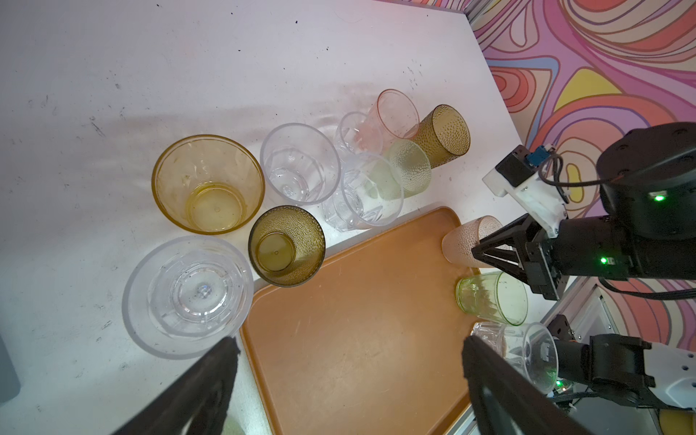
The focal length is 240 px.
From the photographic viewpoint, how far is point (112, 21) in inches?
11.01

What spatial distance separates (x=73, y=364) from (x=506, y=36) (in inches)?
38.32

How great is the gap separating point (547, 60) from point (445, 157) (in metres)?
0.502

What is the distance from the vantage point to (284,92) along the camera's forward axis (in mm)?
357

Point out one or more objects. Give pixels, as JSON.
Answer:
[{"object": "amber glass", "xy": [207, 184]}, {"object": "pink bumpy glass", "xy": [461, 241]}, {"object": "wide clear glass", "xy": [189, 297]}]

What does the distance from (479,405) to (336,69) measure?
0.444 metres

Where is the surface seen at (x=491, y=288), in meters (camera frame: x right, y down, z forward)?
(0.210, 0.104, 0.362)

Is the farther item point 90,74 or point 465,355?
point 90,74

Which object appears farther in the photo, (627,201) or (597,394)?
(597,394)

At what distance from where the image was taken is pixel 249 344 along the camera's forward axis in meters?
0.263

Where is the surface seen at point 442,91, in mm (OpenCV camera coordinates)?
(203, -249, 531)

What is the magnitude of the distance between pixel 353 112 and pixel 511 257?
0.304m

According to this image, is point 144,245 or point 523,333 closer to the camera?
point 144,245

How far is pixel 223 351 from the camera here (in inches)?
3.37

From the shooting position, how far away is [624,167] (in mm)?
188

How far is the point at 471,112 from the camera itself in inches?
22.12

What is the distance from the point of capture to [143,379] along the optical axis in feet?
0.736

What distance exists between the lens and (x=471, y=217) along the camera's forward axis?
0.478m
